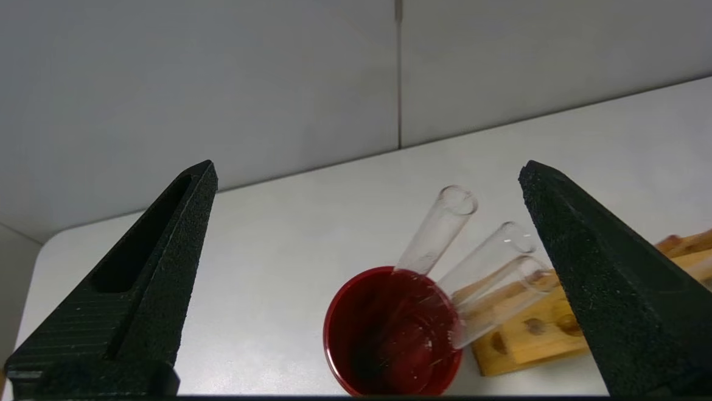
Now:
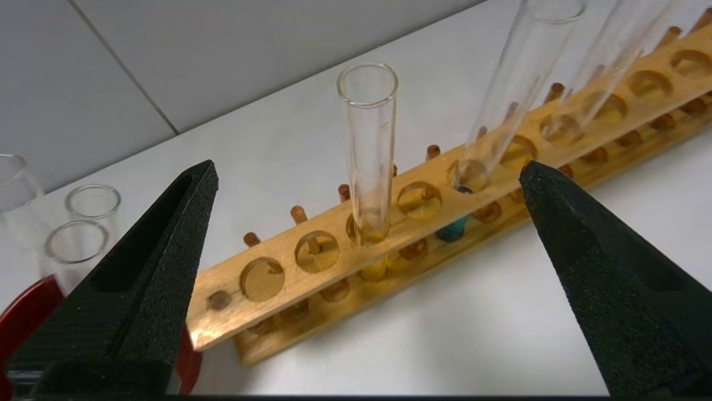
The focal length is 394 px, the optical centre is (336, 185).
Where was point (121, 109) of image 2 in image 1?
[376, 121]
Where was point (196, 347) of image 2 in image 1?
[517, 362]
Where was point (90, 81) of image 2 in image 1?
[370, 95]
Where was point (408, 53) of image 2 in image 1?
[632, 113]
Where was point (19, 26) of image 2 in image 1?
[353, 48]
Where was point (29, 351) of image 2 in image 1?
on the gripper
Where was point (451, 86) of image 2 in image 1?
[681, 156]
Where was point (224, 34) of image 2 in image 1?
[489, 73]
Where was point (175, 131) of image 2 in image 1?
[400, 144]
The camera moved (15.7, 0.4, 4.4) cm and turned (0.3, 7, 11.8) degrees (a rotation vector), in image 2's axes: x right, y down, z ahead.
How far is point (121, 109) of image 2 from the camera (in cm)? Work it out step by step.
Match in image 1: (376, 121)
Lens distortion: small
Without the rotation = (376, 121) rotated by (-0.3, -7, -11.8) degrees = (314, 121)
Disparity in x = 314 - 121 = 193 px
Pixels from centre = 314 - 336 = -22 px
Depth = (focal length * move right - pixels from centre * move ahead) / disparity = (394 * 15.7 - (-22) * 4.4) / 193 = (6185.8 - (-96.8)) / 193 = 6282.6 / 193 = 32.6 cm
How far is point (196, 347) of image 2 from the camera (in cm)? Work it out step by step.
Match in image 1: (517, 362)
Lens distortion: small
Without the rotation = (517, 362) rotated by (-0.3, -7, -11.8) degrees = (492, 321)
Disparity in x = 492 - 196 = 296 px
Pixels from centre = 492 - 336 = 156 px
Depth = (focal length * move right - pixels from centre * move ahead) / disparity = (394 * 15.7 - 156 * 4.4) / 296 = (6185.8 - 686.4) / 296 = 5499.4 / 296 = 18.6 cm
